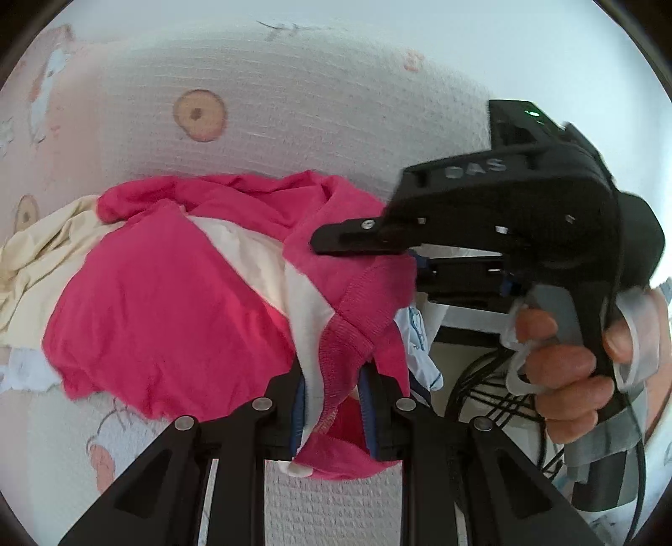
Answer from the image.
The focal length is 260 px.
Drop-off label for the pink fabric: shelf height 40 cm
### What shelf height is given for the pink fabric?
The shelf height given is 40 cm.

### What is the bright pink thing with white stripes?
It is a crumpled piece of fabric, likely a garment.

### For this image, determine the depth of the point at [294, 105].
19.3cm

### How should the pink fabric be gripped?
Gently, by a bunched fold

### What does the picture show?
A hand holds a black gripper device near bunched pink, white and cream fabric lying on a pale, textured, patterned surface, with another pair of black jaws in the foreground.

